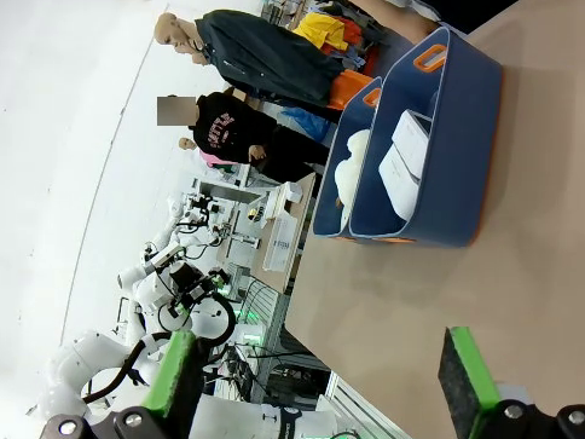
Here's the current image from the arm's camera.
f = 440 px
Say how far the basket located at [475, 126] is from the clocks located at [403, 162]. Roughly 0.11 meters.
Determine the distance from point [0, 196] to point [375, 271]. Roughly 4.09 meters.
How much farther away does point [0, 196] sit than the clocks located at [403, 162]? Roughly 3.01 meters.
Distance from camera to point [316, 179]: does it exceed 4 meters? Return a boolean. False
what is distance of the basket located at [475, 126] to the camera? Roughly 0.48 meters.
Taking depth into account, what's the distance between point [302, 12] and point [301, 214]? Roughly 2.77 meters.
